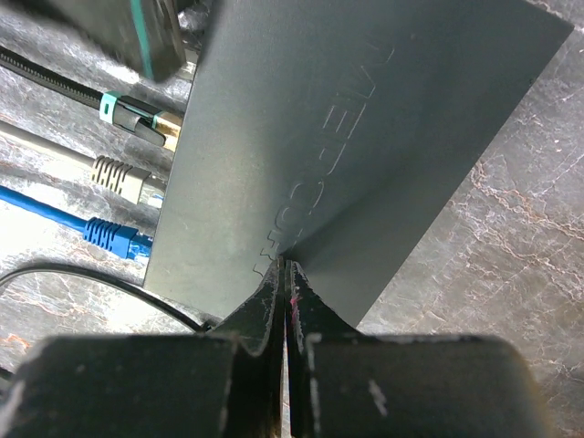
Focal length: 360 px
the teal-banded plug located at (138, 118) depth (from camera) ... 13.6 cm
spatial distance the flat matte switch located at (365, 137) to the teal-banded plug located at (138, 118) ... 8.6 cm
real distance the spot at (328, 224) to the spot at (243, 139) ... 4.6 cm
the flat matte switch located at (365, 137) camera depth ... 12.2 cm
depth reading for the spot at (539, 228) ... 15.9 cm
